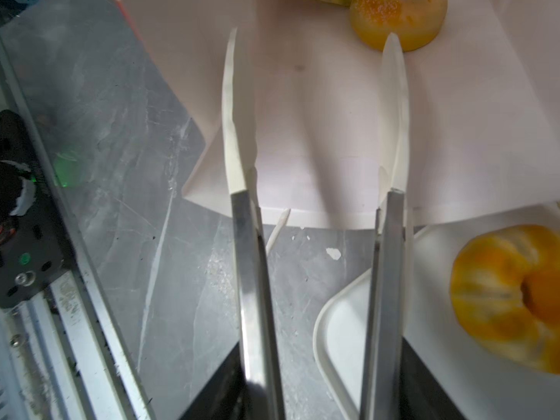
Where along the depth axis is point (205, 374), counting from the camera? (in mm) 229mm.
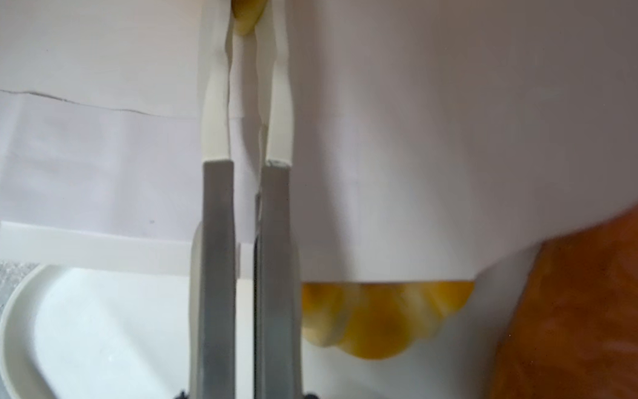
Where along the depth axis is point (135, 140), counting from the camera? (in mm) 137mm.
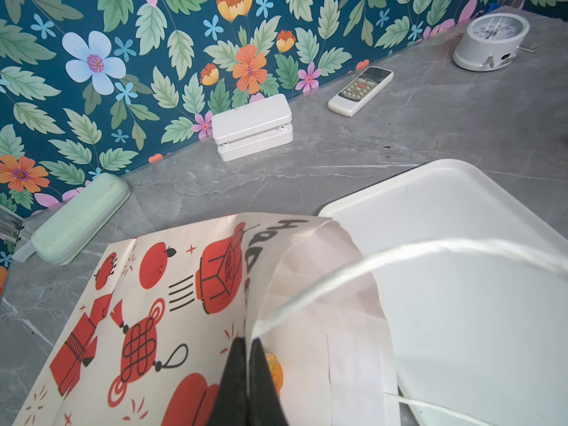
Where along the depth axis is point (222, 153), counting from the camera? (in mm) 427mm.
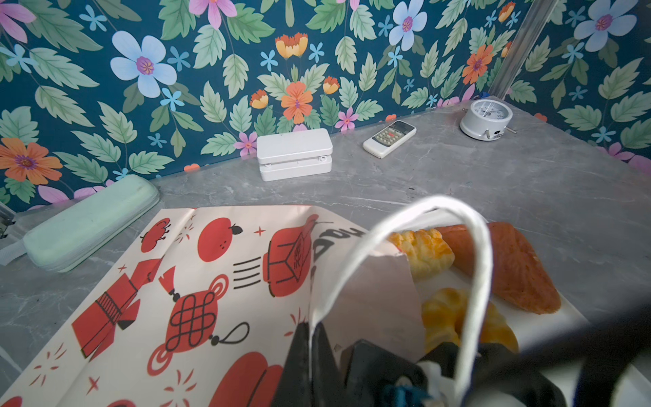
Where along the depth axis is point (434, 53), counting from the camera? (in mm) 533mm.
